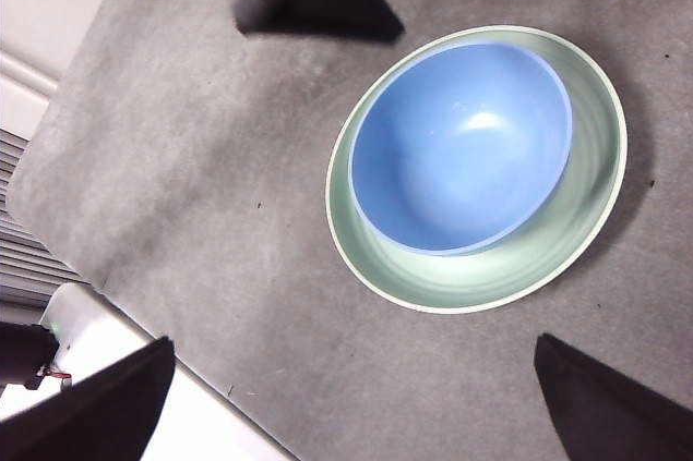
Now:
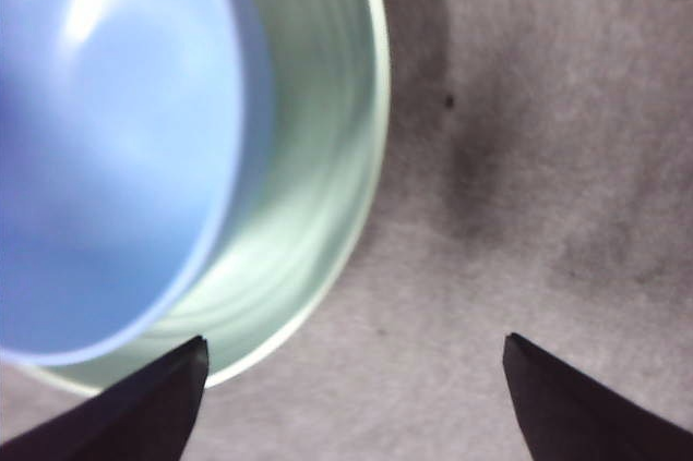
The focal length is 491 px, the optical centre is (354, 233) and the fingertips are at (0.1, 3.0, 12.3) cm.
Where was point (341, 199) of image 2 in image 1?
[578, 232]
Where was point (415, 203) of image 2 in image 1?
[626, 234]
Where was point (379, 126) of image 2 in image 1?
[614, 192]
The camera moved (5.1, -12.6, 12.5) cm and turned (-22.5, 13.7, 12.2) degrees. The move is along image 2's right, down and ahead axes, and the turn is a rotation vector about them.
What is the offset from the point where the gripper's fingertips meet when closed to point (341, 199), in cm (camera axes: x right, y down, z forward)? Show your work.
Match in image 1: (578, 232)
Lens distortion: small
With the camera's turn undone = (578, 232) rotated by (22.5, -13.7, -12.2) degrees = (436, -1)
Disparity in y = -1 − 199 = -200 px
Pixels from centre = -1 − 233 = -234 px
Depth = (focal length × move down − pixels from centre × move ahead) / disparity = (491 × (-12.6) − (-234) × 12.5) / (-200) = (-6186.6 − (-2925)) / (-200) = -3261.6 / (-200) = 16.3 cm
Right of the camera = (x − centre x) × depth / focal length = (341 − 354) × 16.3 / 491 = -0.4 cm
Down from the camera = (y − centre y) × depth / focal length = (199 − 233) × 16.3 / 491 = -1.1 cm
Offset = (right, down, depth) − fingertips = (-0.4, -1.1, 16.3) − (0.1, 3.0, 12.3) = (-0.5, -4.1, 4.0) cm
Would closing now pinch that exact spot? no
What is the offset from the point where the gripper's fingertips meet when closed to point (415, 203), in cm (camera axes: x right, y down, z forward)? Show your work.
Match in image 1: (626, 234)
Lens distortion: small
With the camera's turn undone = (626, 234) rotated by (22.5, -13.7, -12.2) degrees = (480, -6)
Disparity in y = -6 − 203 = -209 px
Pixels from centre = -6 − 233 = -239 px
Depth = (focal length × move down − pixels from centre × move ahead) / disparity = (491 × (-12.6) − (-239) × 12.5) / (-209) = (-6186.6 − (-2987.5)) / (-209) = -3199.1 / (-209) = 15.3 cm
Right of the camera = (x − centre x) × depth / focal length = (415 − 354) × 15.3 / 491 = 1.9 cm
Down from the camera = (y − centre y) × depth / focal length = (203 − 233) × 15.3 / 491 = -0.9 cm
Offset = (right, down, depth) − fingertips = (1.9, -0.9, 15.3) − (0.1, 3.0, 12.3) = (1.8, -3.9, 3.0) cm
Would closing now pinch that exact spot? no
